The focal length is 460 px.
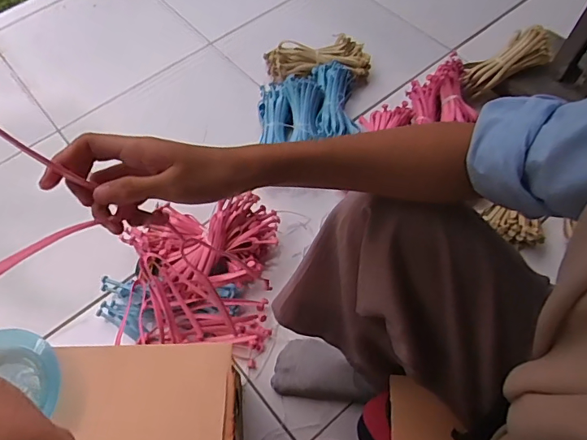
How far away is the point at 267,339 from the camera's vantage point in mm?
726

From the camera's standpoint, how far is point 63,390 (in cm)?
48.3

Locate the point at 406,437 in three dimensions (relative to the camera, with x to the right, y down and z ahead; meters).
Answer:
(0.137, 0.263, 0.557)

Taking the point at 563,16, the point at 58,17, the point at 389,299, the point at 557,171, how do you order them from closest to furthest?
the point at 557,171 < the point at 389,299 < the point at 563,16 < the point at 58,17

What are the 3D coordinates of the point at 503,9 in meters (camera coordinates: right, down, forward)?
(0.554, -0.557, 1.220)

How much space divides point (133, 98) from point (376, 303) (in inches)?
36.25

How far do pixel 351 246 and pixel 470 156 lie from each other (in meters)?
0.139

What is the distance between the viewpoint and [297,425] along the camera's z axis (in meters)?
0.678

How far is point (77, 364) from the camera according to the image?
494 millimetres

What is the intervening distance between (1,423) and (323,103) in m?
0.779

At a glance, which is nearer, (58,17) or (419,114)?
(419,114)

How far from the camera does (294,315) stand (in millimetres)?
592

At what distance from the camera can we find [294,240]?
0.816 metres

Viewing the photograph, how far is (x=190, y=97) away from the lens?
115.4cm

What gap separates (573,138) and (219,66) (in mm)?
910

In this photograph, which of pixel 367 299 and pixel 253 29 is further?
pixel 253 29

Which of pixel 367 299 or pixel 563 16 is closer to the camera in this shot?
pixel 367 299

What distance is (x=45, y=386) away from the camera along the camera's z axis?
0.481 meters

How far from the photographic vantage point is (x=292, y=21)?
1.094 metres

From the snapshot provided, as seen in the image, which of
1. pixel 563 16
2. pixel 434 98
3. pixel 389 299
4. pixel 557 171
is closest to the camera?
pixel 557 171

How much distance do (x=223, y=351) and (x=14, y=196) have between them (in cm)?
70.0

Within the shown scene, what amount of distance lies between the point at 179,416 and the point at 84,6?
1081 millimetres

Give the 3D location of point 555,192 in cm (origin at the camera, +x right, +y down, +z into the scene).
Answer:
(17.7, -1.8, 31.2)
